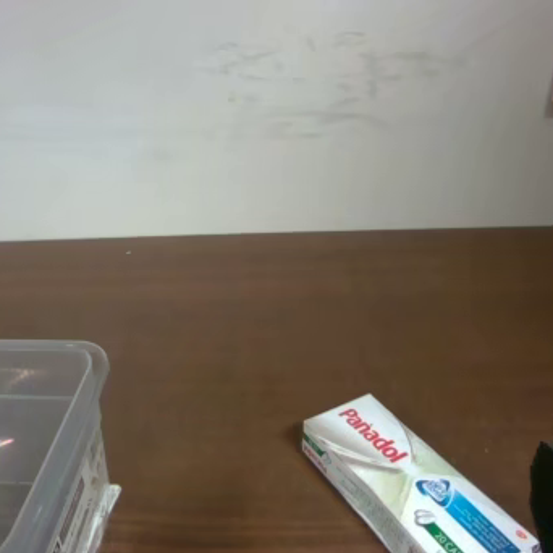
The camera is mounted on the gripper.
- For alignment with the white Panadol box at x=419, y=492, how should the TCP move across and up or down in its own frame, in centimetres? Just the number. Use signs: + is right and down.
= (9.0, 12.8)
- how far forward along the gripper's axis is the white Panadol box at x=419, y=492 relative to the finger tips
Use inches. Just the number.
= 4.8
